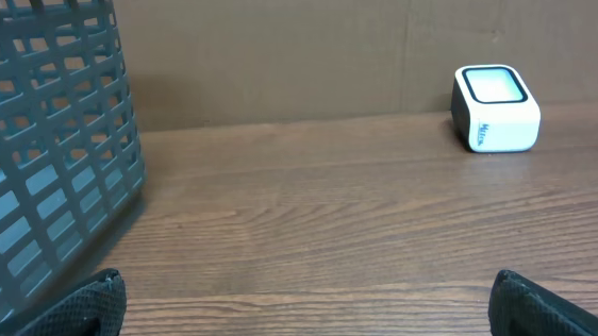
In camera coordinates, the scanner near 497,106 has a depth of 45.4cm.
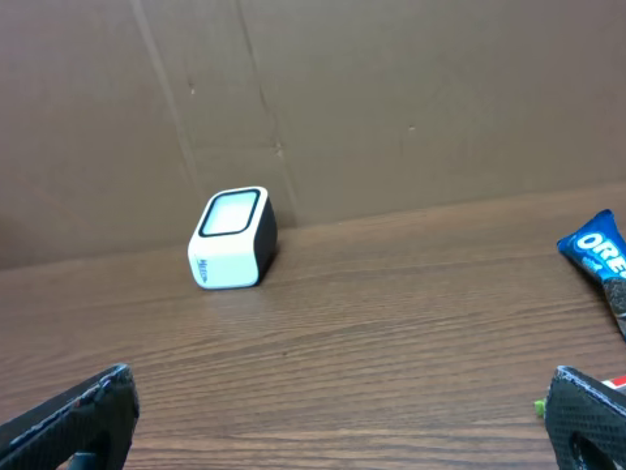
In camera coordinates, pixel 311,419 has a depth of 32.5cm.
